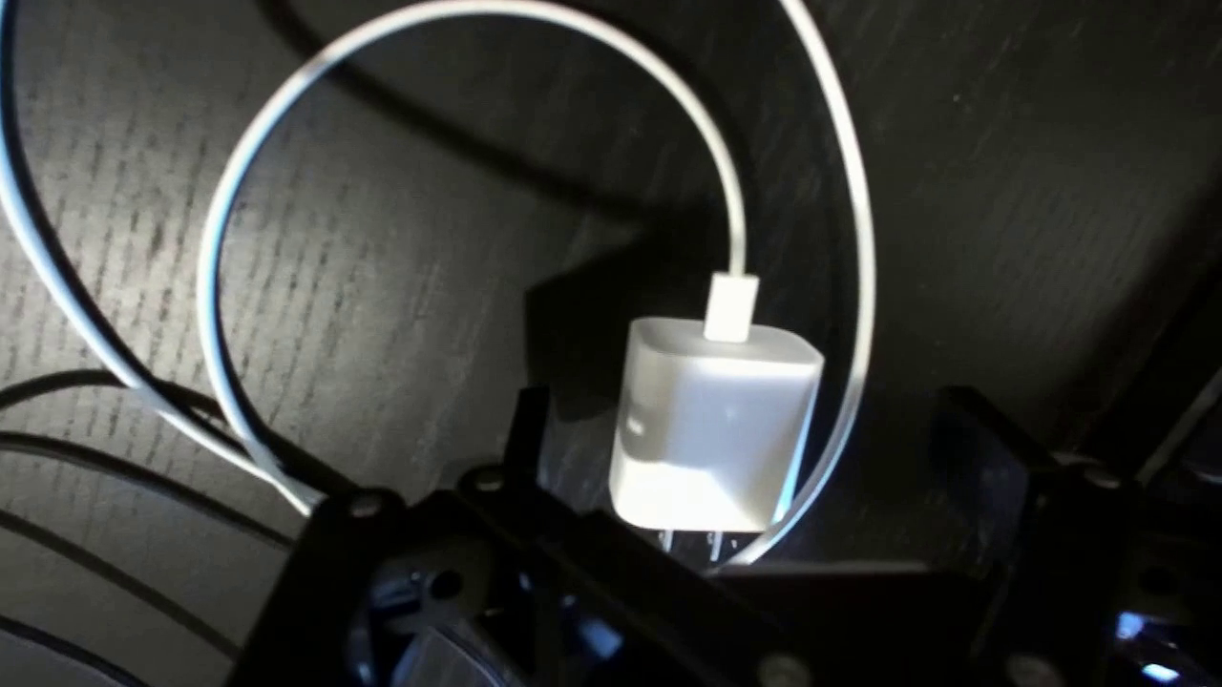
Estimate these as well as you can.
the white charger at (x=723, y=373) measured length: 5.8 centimeters
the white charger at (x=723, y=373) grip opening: 4.1 centimeters
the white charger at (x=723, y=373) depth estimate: 14.7 centimeters
